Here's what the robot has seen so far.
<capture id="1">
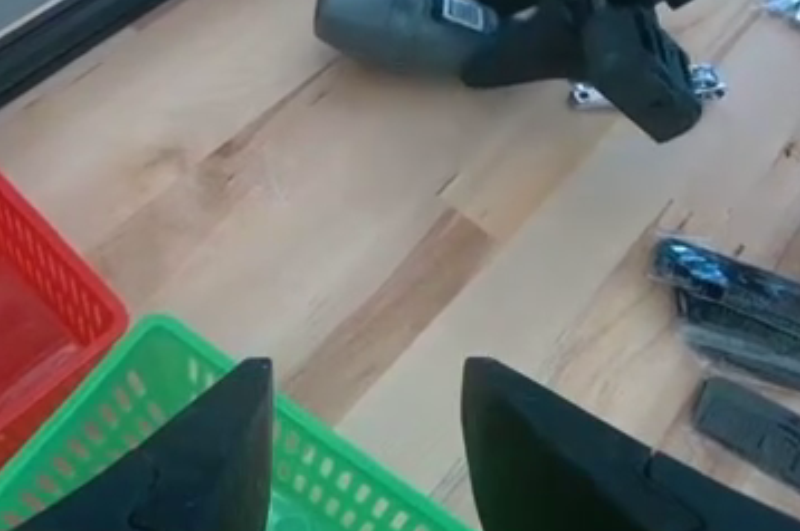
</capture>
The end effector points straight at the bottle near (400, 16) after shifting 0.032 meters right and 0.046 meters up.
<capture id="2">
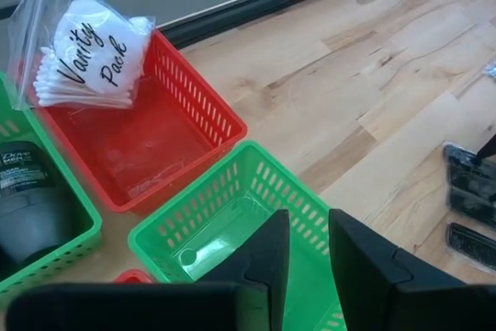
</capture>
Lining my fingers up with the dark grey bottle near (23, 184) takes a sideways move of 0.190 meters left.
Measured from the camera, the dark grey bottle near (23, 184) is 0.201 meters away.
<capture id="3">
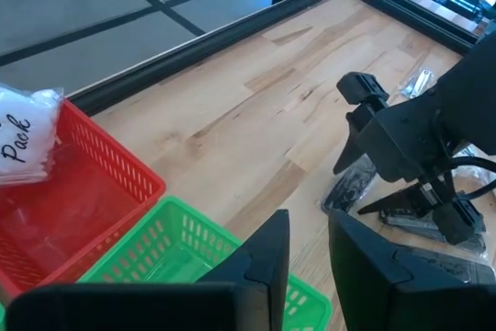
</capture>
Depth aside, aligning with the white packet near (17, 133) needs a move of 0.216 meters left and 0.003 meters up.
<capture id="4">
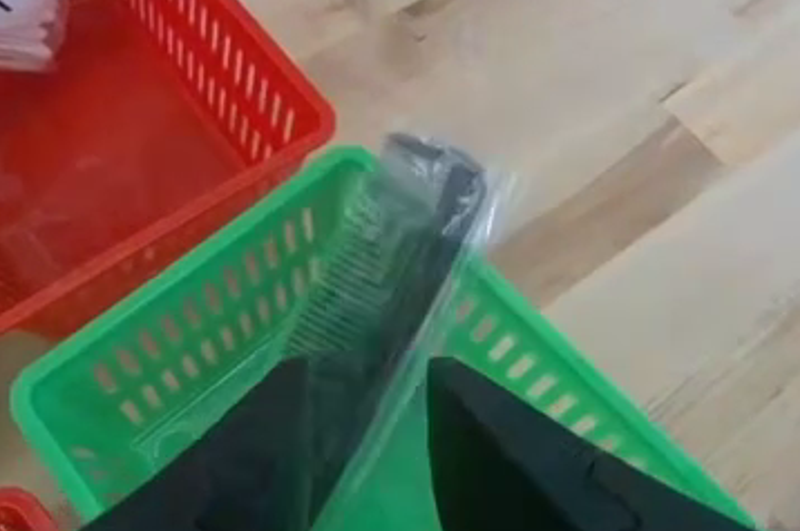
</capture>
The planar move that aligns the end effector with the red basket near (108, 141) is 0.086 meters left and 0.005 meters up.
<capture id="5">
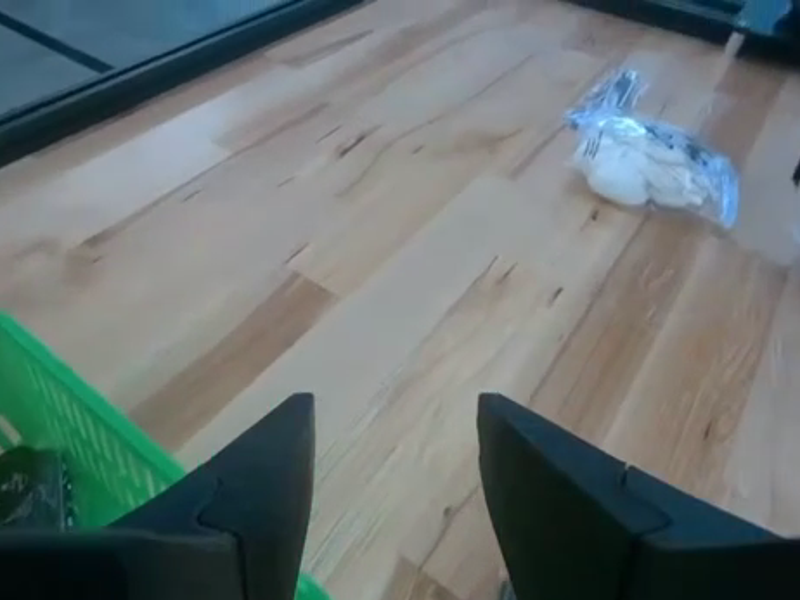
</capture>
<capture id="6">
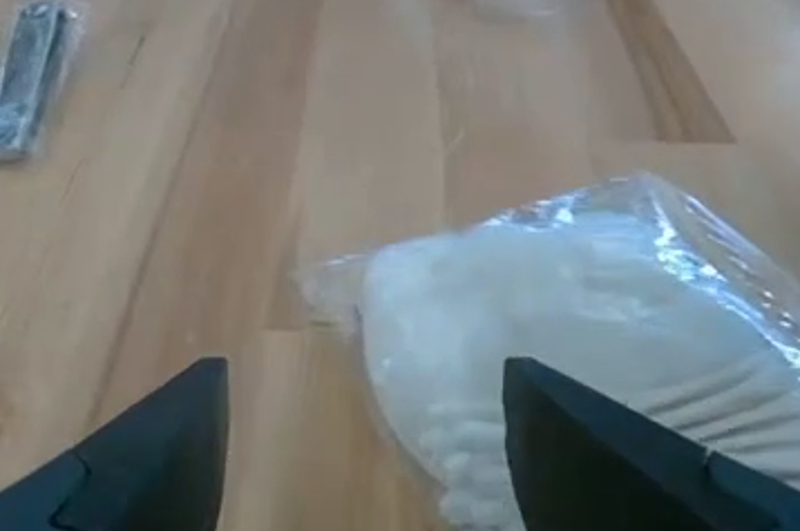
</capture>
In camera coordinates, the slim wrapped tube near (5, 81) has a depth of 0.248 meters.
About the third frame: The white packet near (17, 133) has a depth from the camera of 0.226 meters.
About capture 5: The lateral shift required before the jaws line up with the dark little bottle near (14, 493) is 0.127 meters left.
